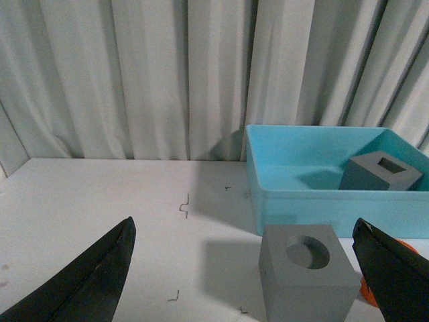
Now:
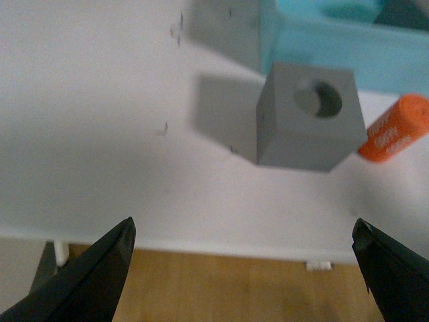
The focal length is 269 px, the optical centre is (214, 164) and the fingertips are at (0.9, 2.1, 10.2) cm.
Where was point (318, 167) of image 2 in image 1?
[328, 319]
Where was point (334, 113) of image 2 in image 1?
[325, 263]
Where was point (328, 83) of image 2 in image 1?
[313, 238]
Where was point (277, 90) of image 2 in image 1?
[271, 248]
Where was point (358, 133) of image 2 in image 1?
[352, 279]
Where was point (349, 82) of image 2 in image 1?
[331, 235]
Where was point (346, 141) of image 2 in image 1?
[344, 288]
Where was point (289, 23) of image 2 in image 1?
[271, 194]
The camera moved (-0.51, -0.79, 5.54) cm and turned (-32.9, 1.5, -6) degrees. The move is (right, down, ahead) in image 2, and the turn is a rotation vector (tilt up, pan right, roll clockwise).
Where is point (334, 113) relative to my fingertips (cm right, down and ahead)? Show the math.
In image 1: (325, 263)
Lens distortion: small
Without the rotation = (325, 263) rotated by (32.9, -1.5, 6) degrees = (309, 114)
Parallax in x = 309 − 334 = -25 px
Pixels from centre = 309 − 214 = 95 px
Depth = (focal length × move right − pixels from centre × move ahead) / parallax = (269 × (-0.51) − 95 × 5.54) / (-25) = (-137.19 − 526.3) / (-25) = -663.49 / (-25) = 26.5 cm
Right of the camera ≈ 12.0 cm
Down from the camera ≈ -5.1 cm
From the fingertips = (right, down, depth) − fingertips = (12.0, -5.1, 26.5) − (0.9, 2.1, 10.2) = (11.1, -7.2, 16.3) cm
Between the fingers? no
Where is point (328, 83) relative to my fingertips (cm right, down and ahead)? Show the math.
In image 1: (313, 238)
Lens distortion: small
Without the rotation = (313, 238) rotated by (32.9, -1.5, 6) degrees = (305, 89)
Parallax in x = 305 − 328 = -23 px
Pixels from centre = 305 − 214 = 91 px
Depth = (focal length × move right − pixels from centre × move ahead) / parallax = (269 × (-0.51) − 91 × 5.54) / (-23) = (-137.19 − 504.14) / (-23) = -641.33 / (-23) = 27.9 cm
Right of the camera = (x − centre x) × depth / focal length = (328 − 214) × 27.9 / 269 = 11.8 cm
Down from the camera = (y − centre y) × depth / focal length = (83 − 164) × 27.9 / 269 = -8.4 cm
From the fingertips = (right, down, depth) − fingertips = (11.8, -8.4, 27.9) − (0.9, 2.1, 10.2) = (10.9, -10.5, 17.7) cm
Between the fingers? no
